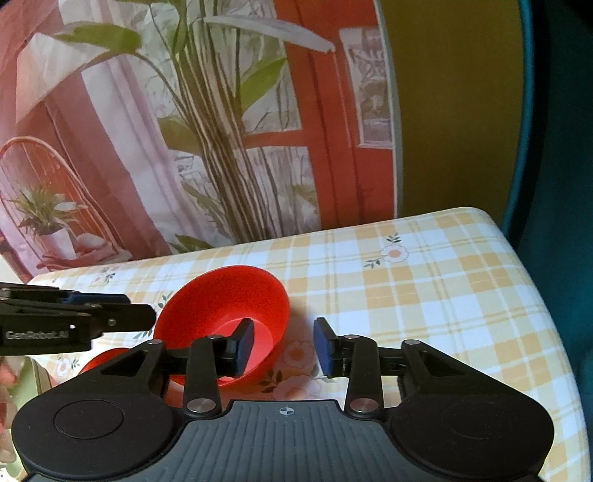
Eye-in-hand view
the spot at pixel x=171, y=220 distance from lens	447mm
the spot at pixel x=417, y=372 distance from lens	68mm
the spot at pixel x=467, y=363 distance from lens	176mm
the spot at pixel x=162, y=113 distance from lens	312mm
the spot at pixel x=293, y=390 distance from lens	205mm
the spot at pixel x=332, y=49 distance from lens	238mm
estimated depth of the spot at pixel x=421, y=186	344mm
